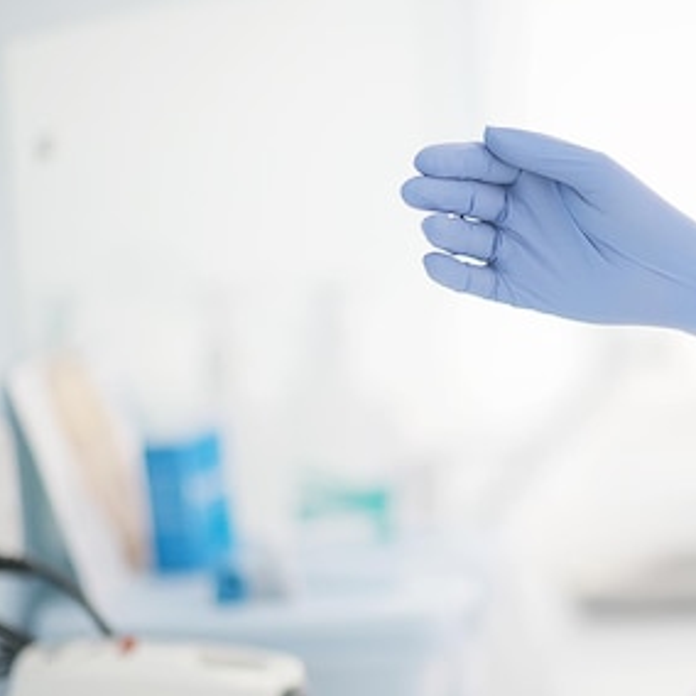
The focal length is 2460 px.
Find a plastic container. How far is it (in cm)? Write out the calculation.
Position in the image: (336, 645)
Edge pixels: (47, 606), (459, 675)
Size in the image = sqrt((459 - 47)**2 + (675 - 606)**2) = 418 px
True size ~ 26.2 cm
Depth = focal length * true size / size in the image = 2460 * 26.2 / 418 = 154.2 cm
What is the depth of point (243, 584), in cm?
156.5
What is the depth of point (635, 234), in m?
1.284
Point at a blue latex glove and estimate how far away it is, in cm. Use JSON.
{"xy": [609, 251], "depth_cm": 129.6}
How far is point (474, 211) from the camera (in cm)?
126.7
